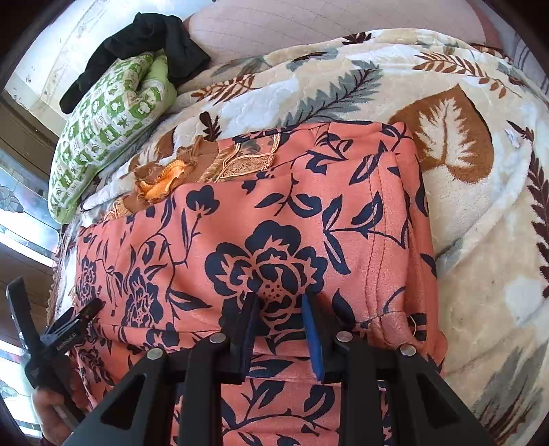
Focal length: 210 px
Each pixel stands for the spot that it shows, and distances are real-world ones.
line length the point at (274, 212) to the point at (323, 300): 6.2 centimeters
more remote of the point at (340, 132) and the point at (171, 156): the point at (171, 156)
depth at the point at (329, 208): 11.8 centimeters
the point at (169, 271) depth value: 14.3 centimeters
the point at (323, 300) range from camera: 10.3 centimeters
